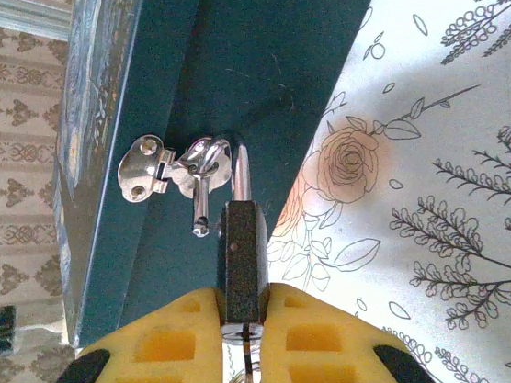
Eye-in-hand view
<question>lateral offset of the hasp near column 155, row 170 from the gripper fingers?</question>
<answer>25 mm left</answer>
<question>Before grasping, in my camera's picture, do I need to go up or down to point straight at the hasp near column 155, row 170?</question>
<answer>up</answer>
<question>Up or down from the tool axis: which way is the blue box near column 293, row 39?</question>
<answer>up</answer>
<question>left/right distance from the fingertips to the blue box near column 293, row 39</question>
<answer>17 mm right</answer>
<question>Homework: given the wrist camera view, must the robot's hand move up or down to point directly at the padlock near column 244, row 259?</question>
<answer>up</answer>
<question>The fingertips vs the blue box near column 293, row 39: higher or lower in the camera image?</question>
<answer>lower</answer>
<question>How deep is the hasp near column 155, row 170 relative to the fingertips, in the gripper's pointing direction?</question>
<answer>27 mm</answer>
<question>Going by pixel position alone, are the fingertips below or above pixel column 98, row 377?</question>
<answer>above</answer>
